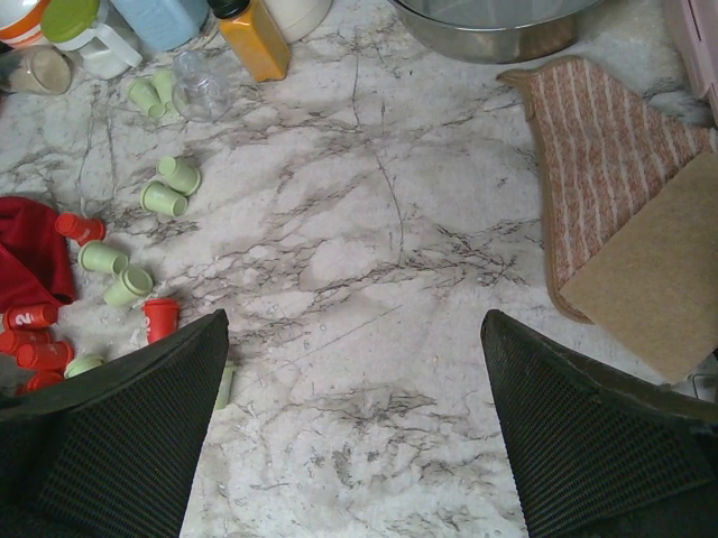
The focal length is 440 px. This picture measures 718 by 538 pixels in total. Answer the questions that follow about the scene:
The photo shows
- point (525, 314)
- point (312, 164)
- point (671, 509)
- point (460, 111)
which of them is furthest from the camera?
point (312, 164)

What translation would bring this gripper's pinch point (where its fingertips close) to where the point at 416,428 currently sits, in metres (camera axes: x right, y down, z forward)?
(0.050, 0.109, 0.206)

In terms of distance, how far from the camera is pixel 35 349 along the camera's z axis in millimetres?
438

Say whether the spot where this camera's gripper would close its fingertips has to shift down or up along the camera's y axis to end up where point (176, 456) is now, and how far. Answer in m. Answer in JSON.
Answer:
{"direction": "down", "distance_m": 0.027}

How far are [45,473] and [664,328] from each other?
0.347 metres

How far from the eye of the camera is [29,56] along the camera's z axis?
22.79 inches

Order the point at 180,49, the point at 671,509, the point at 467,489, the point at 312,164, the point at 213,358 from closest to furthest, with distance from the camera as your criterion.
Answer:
1. the point at 671,509
2. the point at 213,358
3. the point at 467,489
4. the point at 312,164
5. the point at 180,49

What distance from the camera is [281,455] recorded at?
0.379 meters

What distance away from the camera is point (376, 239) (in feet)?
1.362

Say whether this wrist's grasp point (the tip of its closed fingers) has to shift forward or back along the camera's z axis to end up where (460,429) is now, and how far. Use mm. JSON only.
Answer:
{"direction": "forward", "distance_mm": 196}

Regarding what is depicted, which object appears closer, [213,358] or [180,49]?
[213,358]

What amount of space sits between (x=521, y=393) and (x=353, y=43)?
484 mm

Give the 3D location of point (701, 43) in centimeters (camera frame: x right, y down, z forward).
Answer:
(26.4, -17.8, 33.9)

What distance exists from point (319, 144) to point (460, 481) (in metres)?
0.346

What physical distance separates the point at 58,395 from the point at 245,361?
0.346 m

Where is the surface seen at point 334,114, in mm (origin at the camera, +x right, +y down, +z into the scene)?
(-29, -169, 474)

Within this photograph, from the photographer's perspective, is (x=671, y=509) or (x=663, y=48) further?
(x=663, y=48)

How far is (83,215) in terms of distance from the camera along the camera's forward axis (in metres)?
0.535

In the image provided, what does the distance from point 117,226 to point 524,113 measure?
461 mm

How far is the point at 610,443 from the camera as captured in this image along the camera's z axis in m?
0.074

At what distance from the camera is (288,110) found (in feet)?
1.618

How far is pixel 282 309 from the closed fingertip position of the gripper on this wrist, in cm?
28.1

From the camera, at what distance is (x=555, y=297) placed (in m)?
0.351

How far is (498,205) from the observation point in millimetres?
392

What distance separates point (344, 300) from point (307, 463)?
14.3 centimetres

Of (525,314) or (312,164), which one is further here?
(312,164)

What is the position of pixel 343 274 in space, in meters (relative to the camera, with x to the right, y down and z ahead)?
(-0.016, 0.002, 0.414)
